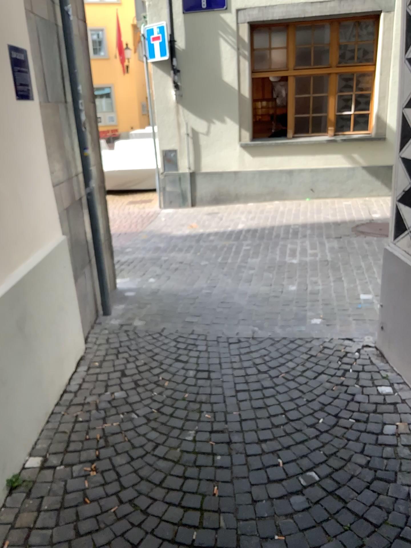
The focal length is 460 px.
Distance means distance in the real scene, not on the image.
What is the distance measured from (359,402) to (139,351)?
156 cm

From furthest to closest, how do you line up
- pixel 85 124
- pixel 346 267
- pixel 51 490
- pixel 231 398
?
pixel 346 267 → pixel 85 124 → pixel 231 398 → pixel 51 490

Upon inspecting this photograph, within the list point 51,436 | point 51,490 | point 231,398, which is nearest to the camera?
point 51,490

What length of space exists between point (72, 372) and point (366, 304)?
250cm

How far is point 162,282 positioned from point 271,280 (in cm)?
114

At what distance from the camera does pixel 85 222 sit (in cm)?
376

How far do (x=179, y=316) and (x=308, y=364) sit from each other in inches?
50.8

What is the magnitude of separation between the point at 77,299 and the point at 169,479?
1691 millimetres

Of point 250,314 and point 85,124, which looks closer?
point 85,124

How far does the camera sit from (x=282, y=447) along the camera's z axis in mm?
2311

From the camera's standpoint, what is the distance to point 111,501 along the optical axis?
1994 millimetres

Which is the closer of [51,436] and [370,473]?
[370,473]

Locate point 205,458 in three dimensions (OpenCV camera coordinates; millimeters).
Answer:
(4, 929, 2254)

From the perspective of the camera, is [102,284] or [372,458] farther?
[102,284]

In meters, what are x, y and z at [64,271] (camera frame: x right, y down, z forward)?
(-0.93, 0.03, 3.07)

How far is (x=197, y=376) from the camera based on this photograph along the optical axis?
3.02m

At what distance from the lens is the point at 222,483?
209 cm

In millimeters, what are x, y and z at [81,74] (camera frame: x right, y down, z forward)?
(-919, -1440, 3441)

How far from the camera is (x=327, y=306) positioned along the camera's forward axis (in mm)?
4008

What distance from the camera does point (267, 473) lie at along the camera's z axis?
7.05 feet

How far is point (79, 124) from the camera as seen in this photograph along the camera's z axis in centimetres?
351

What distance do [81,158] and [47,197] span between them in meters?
0.87

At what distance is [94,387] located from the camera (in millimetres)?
2895
